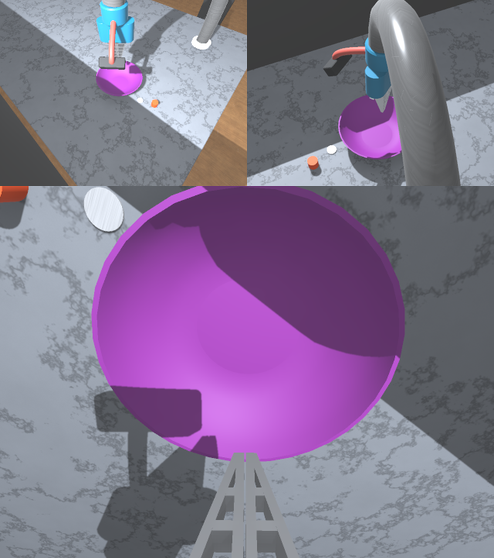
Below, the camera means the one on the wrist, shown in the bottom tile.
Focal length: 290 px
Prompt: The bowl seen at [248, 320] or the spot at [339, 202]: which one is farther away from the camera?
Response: The bowl seen at [248, 320]

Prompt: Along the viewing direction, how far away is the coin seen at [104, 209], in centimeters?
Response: 16.9 centimeters

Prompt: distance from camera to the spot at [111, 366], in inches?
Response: 7.1 inches

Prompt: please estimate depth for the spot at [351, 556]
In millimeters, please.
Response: 386 millimeters

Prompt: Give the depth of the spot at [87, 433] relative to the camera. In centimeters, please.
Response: 27.3 centimeters

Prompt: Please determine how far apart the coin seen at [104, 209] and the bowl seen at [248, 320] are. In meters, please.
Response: 0.110 meters

